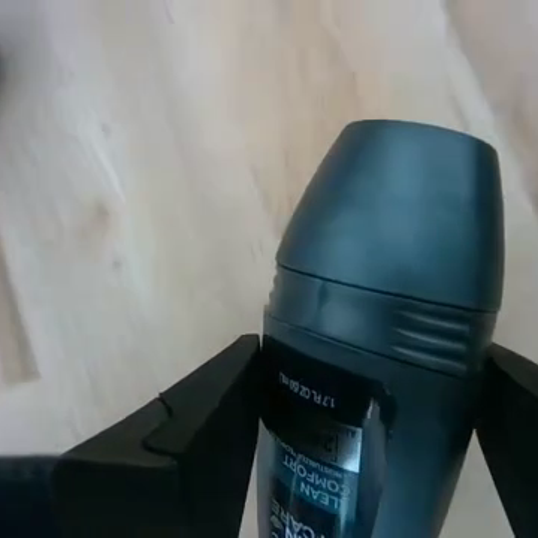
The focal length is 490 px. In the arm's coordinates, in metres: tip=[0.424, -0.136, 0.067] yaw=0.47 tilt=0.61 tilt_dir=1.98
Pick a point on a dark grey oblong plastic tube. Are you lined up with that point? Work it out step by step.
Dark grey oblong plastic tube: at (387, 292)
Going straight down, the gripper lands at: (365, 358)
Offset right in the image ≈ 0.001 m
Offset up in the image ≈ 0.008 m
Image right, in the arm's axes = (cos(yaw), sin(yaw)) = (cos(0.47), sin(0.47)) = (0.892, 0.453)
Image up, in the arm's axes = (-sin(yaw), cos(yaw)) = (-0.453, 0.892)
Move = offset right · image right + offset up · image up = 0.001 · (0.892, 0.453) + 0.008 · (-0.453, 0.892) = (-0.003, 0.008) m
New position = tip + move = (0.424, -0.136) + (-0.003, 0.008) = (0.421, -0.128) m
Length of the move = √((-0.003)² + 0.008²) = 0.009 m
Lined up (within 0.02 m)? 0.009 < 0.02, so yes
